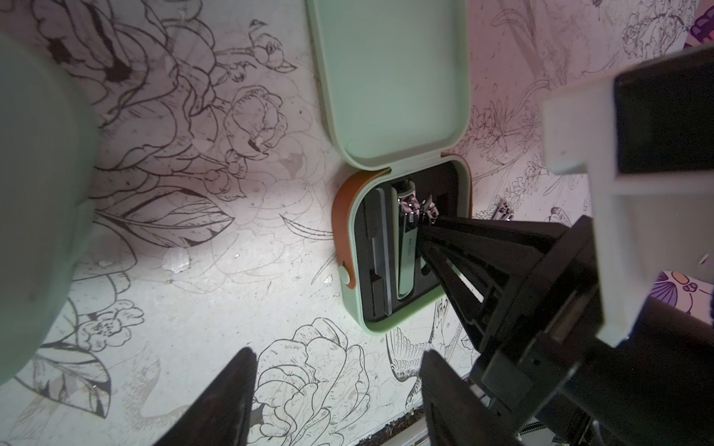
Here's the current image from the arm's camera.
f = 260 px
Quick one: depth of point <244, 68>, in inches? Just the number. 4.5
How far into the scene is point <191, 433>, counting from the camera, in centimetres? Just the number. 5.9
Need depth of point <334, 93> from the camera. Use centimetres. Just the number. 13.9
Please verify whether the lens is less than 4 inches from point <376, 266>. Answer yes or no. no
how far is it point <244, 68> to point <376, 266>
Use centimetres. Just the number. 12.8
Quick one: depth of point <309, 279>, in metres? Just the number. 0.164
